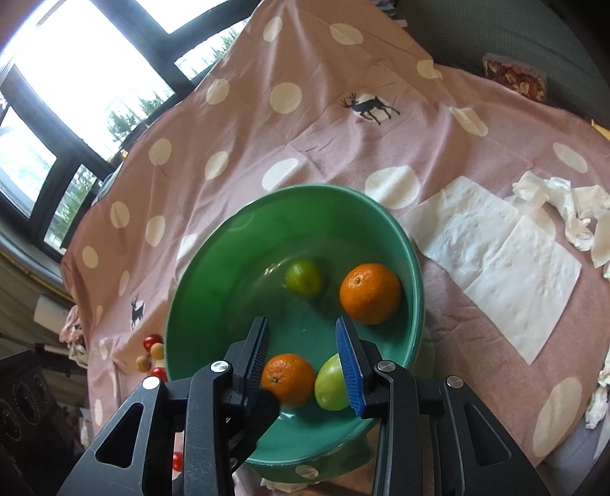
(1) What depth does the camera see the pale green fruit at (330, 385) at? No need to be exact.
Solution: The depth is 0.14m.
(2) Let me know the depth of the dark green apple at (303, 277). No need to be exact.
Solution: Maybe 0.20m.
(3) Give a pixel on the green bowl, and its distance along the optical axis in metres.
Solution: (179, 317), 0.19m
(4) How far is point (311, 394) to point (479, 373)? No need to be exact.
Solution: That's roughly 0.12m.
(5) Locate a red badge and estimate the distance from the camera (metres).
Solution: I can't see the red badge here.
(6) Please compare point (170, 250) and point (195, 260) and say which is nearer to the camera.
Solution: Pretty sure it's point (195, 260).
